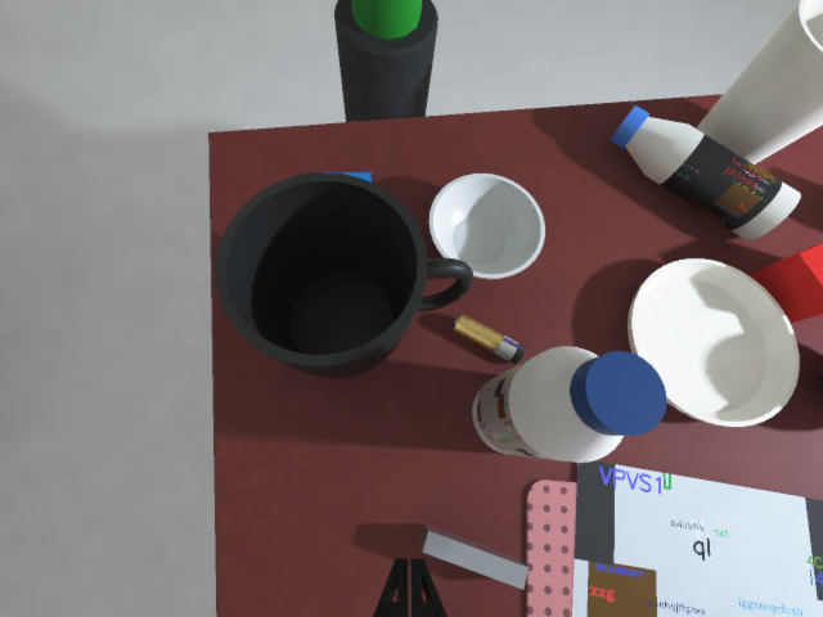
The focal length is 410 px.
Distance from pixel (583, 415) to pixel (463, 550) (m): 0.133
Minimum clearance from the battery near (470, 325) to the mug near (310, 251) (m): 0.018
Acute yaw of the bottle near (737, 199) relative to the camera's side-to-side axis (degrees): 38
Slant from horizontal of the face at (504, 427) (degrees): 90
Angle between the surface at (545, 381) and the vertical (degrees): 25
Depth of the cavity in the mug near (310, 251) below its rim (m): 0.100
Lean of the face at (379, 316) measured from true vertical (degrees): 90
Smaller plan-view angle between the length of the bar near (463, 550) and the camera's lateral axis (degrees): 19
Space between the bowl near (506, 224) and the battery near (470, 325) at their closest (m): 0.027
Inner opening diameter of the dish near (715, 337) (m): 0.114
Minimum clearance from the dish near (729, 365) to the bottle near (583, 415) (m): 0.067
